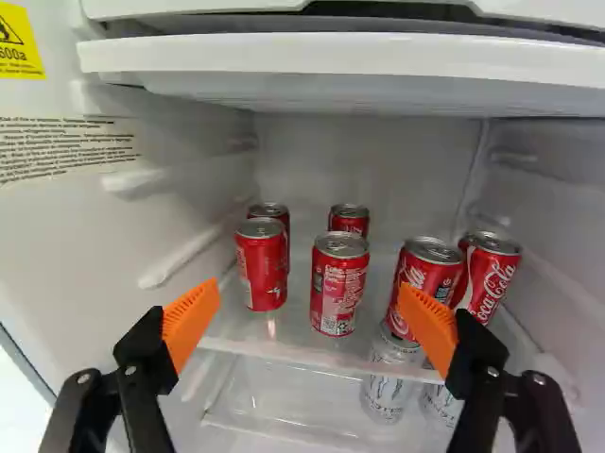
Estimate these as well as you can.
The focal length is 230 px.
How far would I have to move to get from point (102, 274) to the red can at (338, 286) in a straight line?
Approximately 18.5 cm
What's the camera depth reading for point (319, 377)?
Approximately 39.6 cm
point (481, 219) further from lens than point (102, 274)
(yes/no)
Yes
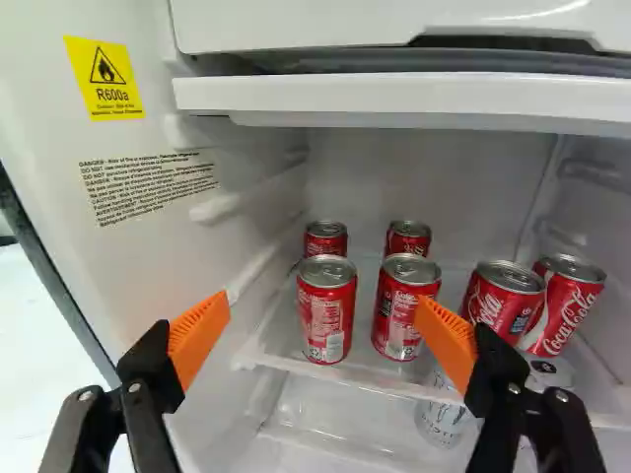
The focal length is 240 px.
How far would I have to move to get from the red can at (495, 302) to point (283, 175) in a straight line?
Approximately 27.3 cm
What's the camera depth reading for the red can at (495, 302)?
Approximately 20.7 cm
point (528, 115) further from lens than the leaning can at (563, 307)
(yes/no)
No
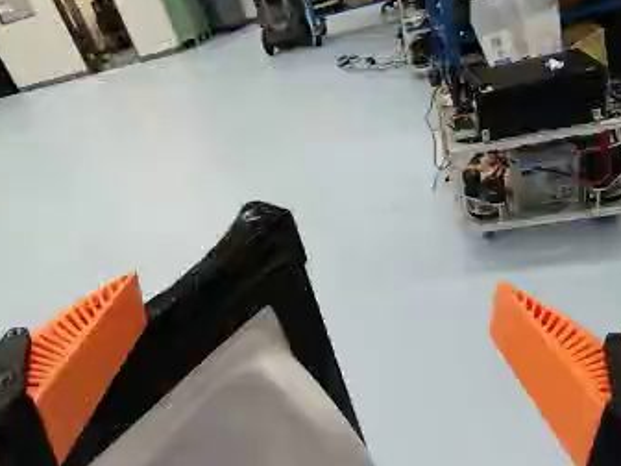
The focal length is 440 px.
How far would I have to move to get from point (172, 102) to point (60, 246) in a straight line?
Approximately 218.4 cm
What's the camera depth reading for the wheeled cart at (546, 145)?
Approximately 120.2 cm
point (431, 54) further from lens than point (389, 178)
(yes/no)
Yes
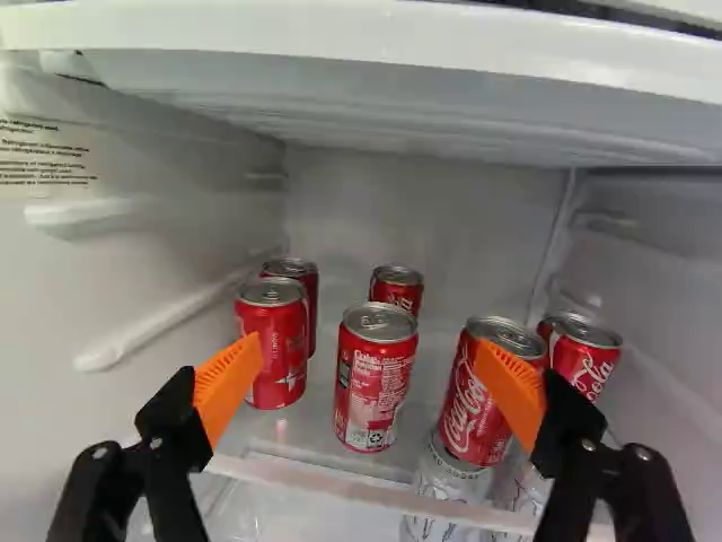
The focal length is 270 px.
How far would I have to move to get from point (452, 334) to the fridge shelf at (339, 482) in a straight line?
Approximately 27.9 cm
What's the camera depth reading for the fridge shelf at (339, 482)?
Approximately 18.7 cm
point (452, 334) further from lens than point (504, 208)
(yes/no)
Yes
